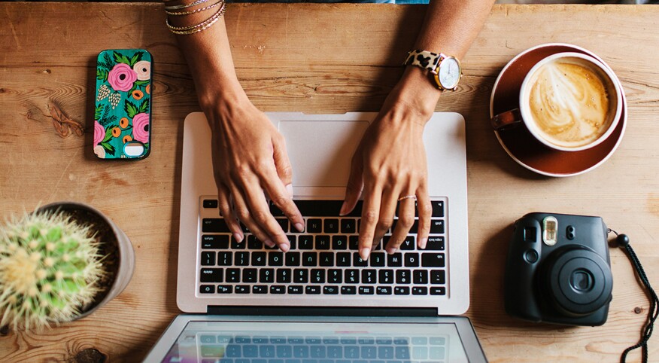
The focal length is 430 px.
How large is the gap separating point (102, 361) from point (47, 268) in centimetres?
35

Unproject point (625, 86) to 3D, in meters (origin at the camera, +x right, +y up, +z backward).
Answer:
(0.50, 0.16, -0.72)

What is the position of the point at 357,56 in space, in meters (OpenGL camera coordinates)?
(0.05, 0.22, -0.74)

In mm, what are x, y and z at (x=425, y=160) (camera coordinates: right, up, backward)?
(153, 34, -681)

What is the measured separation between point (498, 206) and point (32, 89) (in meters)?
0.82

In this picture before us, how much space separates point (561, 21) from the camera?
0.72 metres

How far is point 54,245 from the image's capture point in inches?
16.8

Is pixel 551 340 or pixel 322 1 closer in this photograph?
pixel 551 340

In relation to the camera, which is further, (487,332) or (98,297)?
(487,332)

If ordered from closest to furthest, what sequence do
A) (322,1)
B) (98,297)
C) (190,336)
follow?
(98,297), (190,336), (322,1)

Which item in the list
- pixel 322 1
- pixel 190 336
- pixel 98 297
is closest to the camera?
pixel 98 297

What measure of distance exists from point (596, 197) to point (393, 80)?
1.27 feet

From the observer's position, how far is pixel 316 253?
2.23 feet

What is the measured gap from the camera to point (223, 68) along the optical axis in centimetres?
70

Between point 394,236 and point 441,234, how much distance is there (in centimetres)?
8

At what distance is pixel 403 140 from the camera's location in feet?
2.19

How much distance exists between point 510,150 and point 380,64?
0.85 feet

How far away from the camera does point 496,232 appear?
0.70 meters

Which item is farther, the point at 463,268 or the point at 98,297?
the point at 463,268

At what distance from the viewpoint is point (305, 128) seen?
71 cm

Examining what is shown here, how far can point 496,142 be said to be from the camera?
71 centimetres

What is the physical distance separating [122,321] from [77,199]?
219 mm

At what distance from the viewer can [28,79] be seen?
2.44 ft
